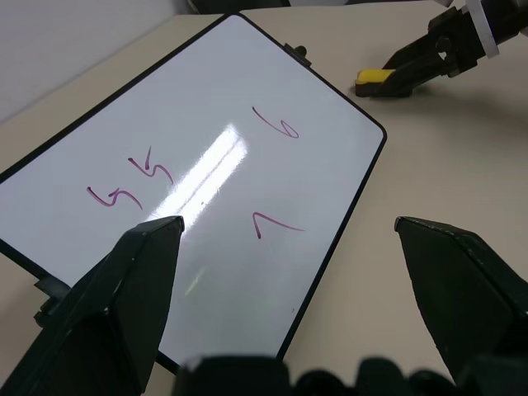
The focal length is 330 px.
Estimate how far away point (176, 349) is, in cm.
17.7
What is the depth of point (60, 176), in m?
0.189
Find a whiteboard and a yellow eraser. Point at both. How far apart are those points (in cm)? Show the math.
Whiteboard: at (229, 138), depth ≈ 24.6 cm
Yellow eraser: at (367, 76), depth ≈ 38.3 cm
Offset across the image ≈ 18.0 cm
Depth offset = 38.3 − 24.6 = 13.7 cm
Total distance = √(offset across the image² + depth offset²) = √(18.0² + 13.7²) = 22.6 cm
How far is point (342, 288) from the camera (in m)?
0.233
